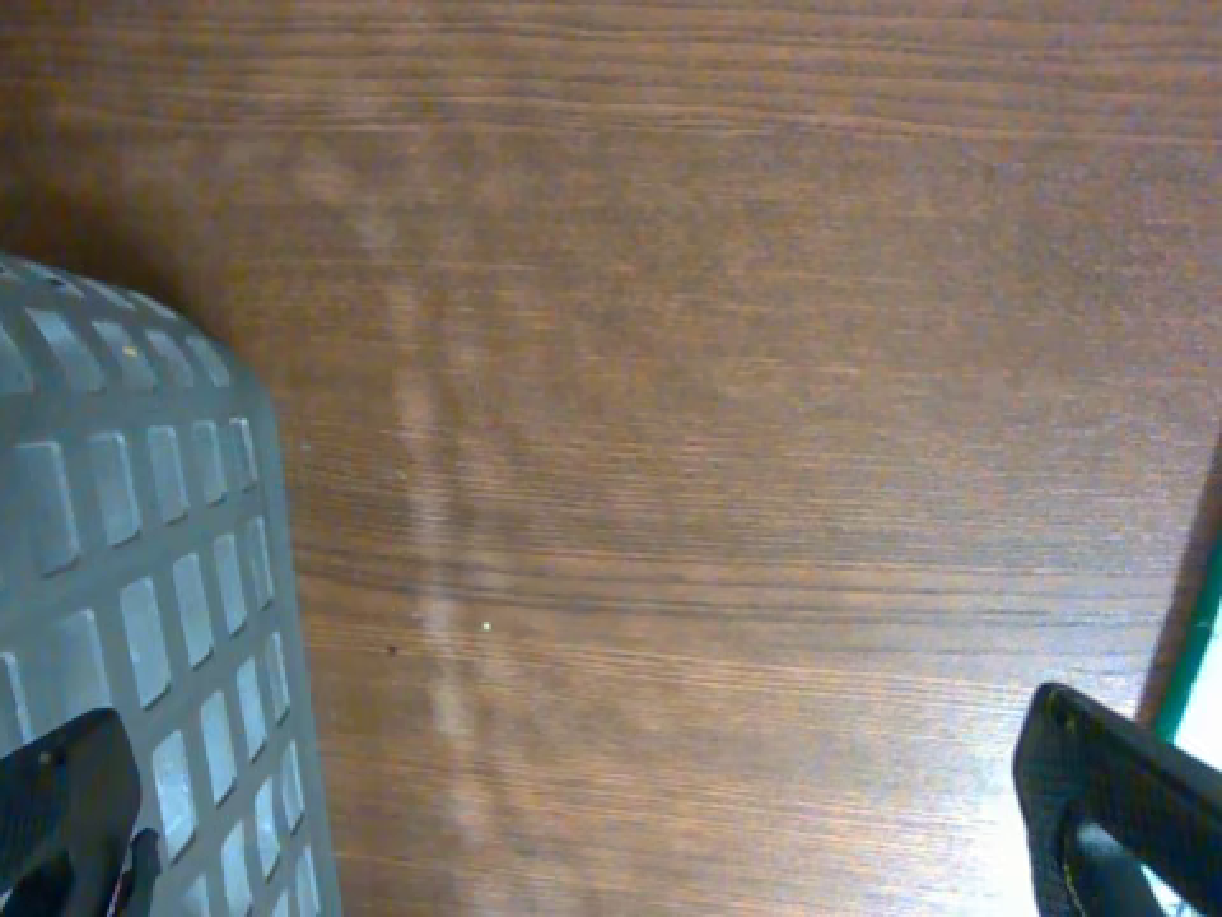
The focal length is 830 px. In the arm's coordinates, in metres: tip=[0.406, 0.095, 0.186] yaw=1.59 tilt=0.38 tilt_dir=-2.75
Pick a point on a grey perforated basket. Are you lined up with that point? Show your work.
Grey perforated basket: pixel (14, 523)
Going straight down, the gripper lands at: (634, 499)
Offset right in the image ≈ -0.107 m
Offset up in the image ≈ 0.015 m (as if seen from straight overhead; perspective puts the point's pixel below the landing spot)
Image right, in the arm's axes = (cos(yaw), sin(yaw)) = (cos(1.59), sin(1.59)) = (-0.019, 1.000)
Image up, in the arm's axes = (-sin(yaw), cos(yaw)) = (-1.000, -0.019)
Move = offset right × image right + offset up × image up = -0.107 × (-0.019, 1.000) + 0.015 × (-1.000, -0.019) = (-0.013, -0.107) m
Goal = tip + move = (0.406, 0.095) + (-0.013, -0.107) = (0.393, -0.012) m
Distance to move = √((-0.013)² + (-0.107)²) = 0.108 m
Lined up (within 0.02 m)? 0.108 ≥ 0.02, so no
